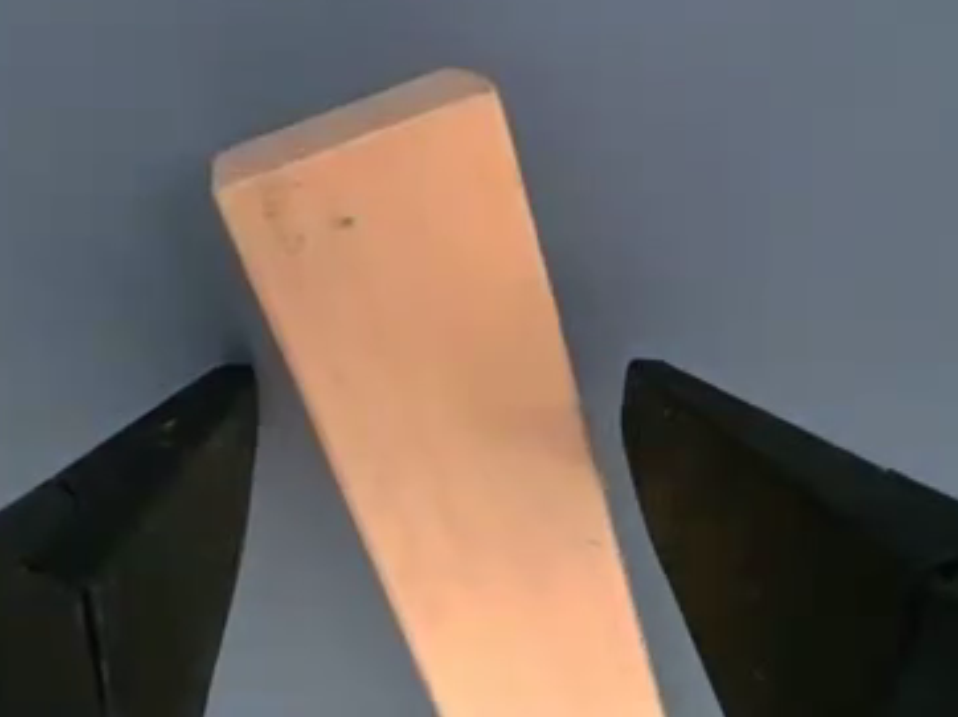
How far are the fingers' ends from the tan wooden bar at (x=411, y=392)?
27mm.
